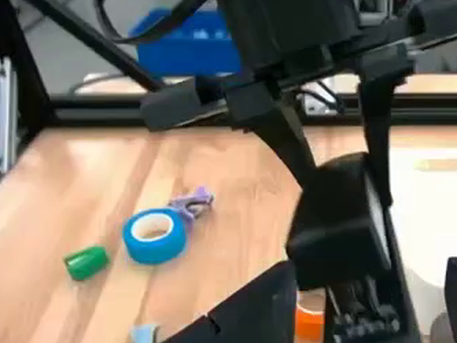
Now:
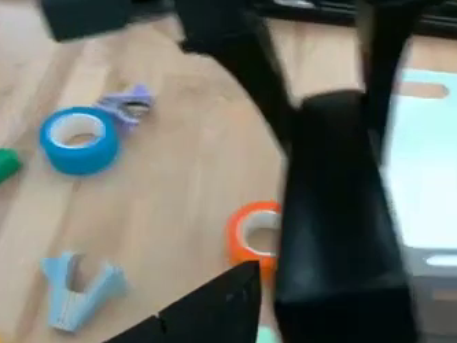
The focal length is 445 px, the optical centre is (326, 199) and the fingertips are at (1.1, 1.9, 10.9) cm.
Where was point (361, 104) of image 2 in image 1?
[365, 159]
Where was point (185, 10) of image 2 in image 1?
[233, 102]
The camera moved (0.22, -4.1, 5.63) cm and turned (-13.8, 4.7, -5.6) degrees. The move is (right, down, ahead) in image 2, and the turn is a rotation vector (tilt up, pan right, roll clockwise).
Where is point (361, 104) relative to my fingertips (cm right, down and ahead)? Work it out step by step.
Same point in image 1: (365, 159)
Lens distortion: small
With the camera's turn undone = (365, 159) rotated by (13.8, -4.7, 5.6) degrees = (339, 49)
Parallax in y = 49 - 104 = -55 px
Pixels from centre = 49 - 199 = -150 px
Depth = (focal length · move down - pixels from centre · move ahead) / parallax = (445 · (-4.1) - (-150) · 5.63) / (-55) = (-1824.5 - (-844.5)) / (-55) = -980 / (-55) = 17.8 cm
Right of the camera = (x - centre x) · depth / focal length = (361 - 326) · 17.8 / 445 = 1.4 cm
Down from the camera = (y - centre y) · depth / focal length = (104 - 199) · 17.8 / 445 = -3.8 cm
Offset = (right, down, depth) - fingertips = (1.4, -3.8, 17.8) - (1.1, 1.9, 10.9) = (0.3, -5.7, 6.9) cm
Is that point where the fingertips would close? no
